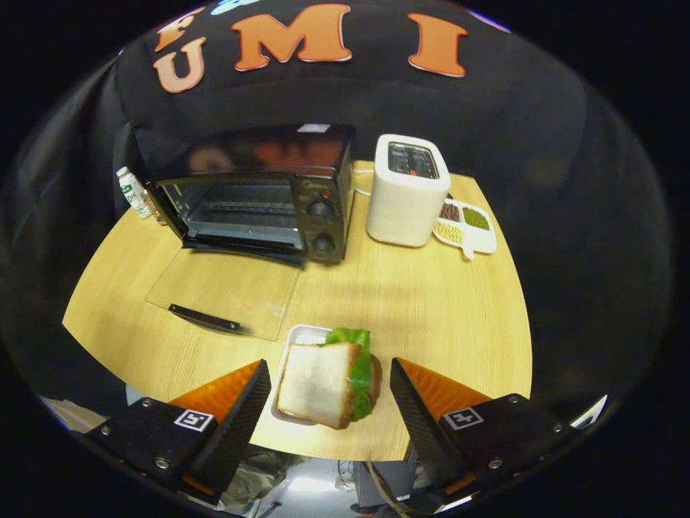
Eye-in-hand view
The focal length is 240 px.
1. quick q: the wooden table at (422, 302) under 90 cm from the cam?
Yes
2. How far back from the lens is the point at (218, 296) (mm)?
Approx. 355 mm
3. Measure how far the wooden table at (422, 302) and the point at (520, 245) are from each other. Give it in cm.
Approx. 79.0 cm
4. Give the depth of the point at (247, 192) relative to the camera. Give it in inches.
Approx. 18.3 in
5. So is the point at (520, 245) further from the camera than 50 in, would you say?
No
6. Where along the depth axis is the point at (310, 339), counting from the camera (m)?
Approx. 0.298 m
